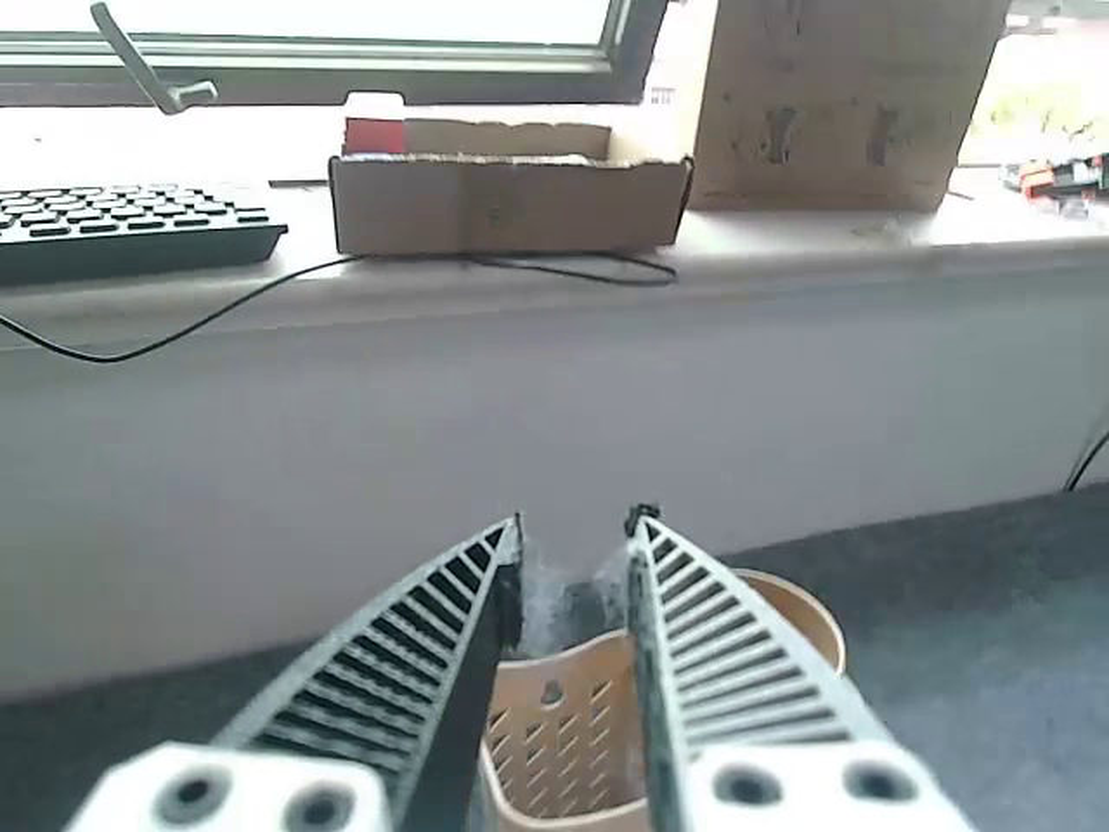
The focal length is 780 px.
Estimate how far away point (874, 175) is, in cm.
50.9
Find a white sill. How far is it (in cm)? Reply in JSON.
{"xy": [749, 255], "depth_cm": 44.9}
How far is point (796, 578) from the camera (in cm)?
59.9
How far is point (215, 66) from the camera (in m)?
0.675
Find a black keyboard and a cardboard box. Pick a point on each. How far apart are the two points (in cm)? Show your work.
Black keyboard: pixel (122, 229), depth ≈ 37.6 cm
Cardboard box: pixel (479, 200), depth ≈ 39.6 cm
Offset in the image plane ≈ 17.0 cm
Depth offset = 39.6 − 37.6 = 2.0 cm
Straight-line distance = √(offset in the image plane² + depth offset²) = √(17.0² + 2.0²) = 17.1 cm
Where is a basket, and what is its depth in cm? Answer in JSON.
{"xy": [564, 746], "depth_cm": 35.6}
